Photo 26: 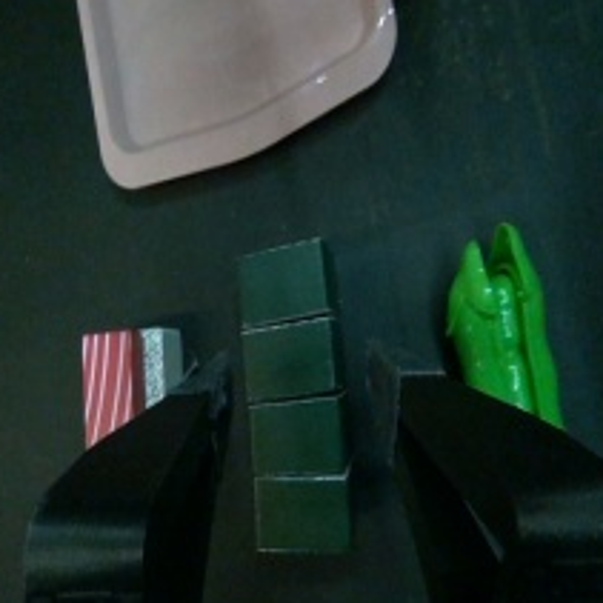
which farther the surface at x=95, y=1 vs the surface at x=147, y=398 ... surface at x=95, y=1
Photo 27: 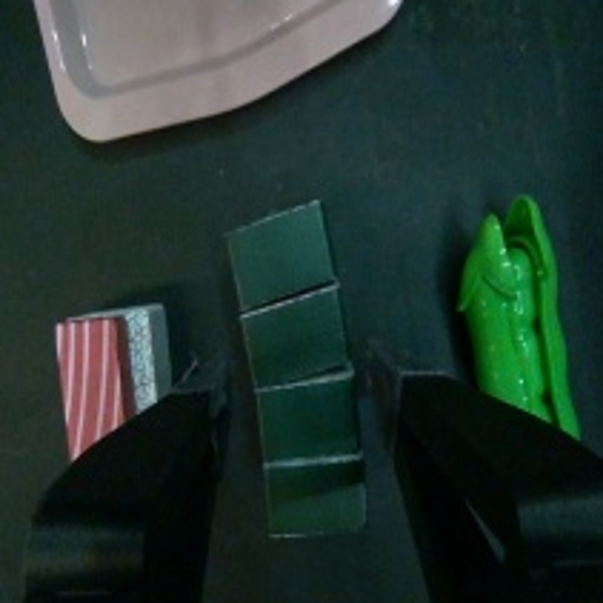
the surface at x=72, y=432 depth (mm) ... 169
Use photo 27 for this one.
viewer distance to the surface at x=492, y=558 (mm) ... 105
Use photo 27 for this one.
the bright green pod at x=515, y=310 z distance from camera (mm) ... 165
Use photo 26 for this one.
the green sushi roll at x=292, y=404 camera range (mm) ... 171
